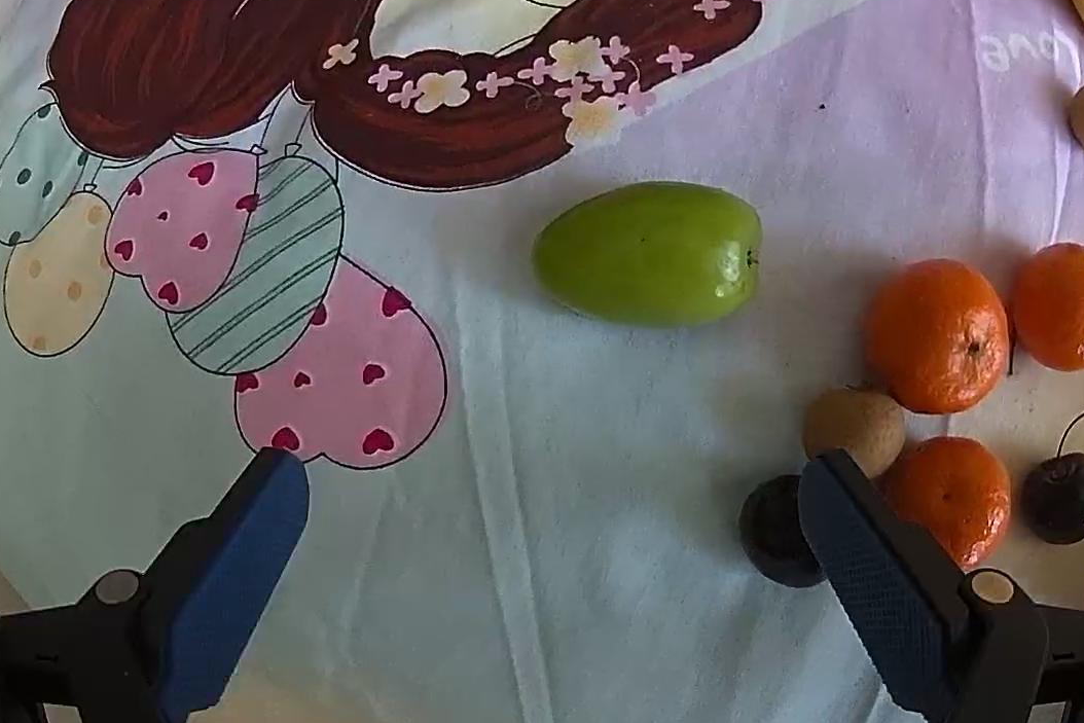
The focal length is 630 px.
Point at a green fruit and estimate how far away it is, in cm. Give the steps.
Position in the image: (649, 251)
Edges: (533, 254), (758, 254)
Apparent span = 758 − 533 = 225 px
Physical span ≈ 5.5 cm
Distance from the camera = focal length × physical span ÷ apparent span = 630 × 5.5 ÷ 225 = 15.4 cm
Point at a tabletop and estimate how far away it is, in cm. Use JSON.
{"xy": [552, 602], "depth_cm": 15.0}
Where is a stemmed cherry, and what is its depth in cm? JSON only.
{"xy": [1061, 496], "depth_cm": 12.6}
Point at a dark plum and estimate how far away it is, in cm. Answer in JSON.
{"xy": [774, 530], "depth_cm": 13.6}
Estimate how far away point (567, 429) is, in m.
0.160
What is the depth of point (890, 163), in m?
0.163
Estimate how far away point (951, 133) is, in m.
0.162
